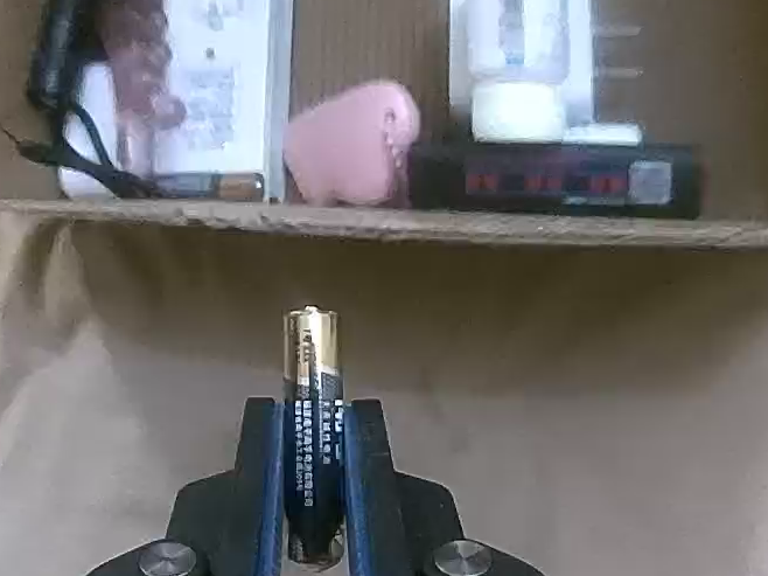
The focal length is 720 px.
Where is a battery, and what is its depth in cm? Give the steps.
Position in the image: (312, 425)
Edges: (314, 306), (314, 567)
Size in the image = 567 - 306 = 261 px
Physical size ≈ 4.4 cm
Depth = focal length · physical size / size in the image = 720 · 4.4 / 261 = 12.1 cm
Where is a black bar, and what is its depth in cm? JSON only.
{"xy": [552, 179], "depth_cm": 18.3}
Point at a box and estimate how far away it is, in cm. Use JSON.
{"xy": [504, 227], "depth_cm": 13.2}
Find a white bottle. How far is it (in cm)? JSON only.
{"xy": [511, 40], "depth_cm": 17.1}
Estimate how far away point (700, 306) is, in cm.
18.4
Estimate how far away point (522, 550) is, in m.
0.180
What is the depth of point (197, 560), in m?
0.077
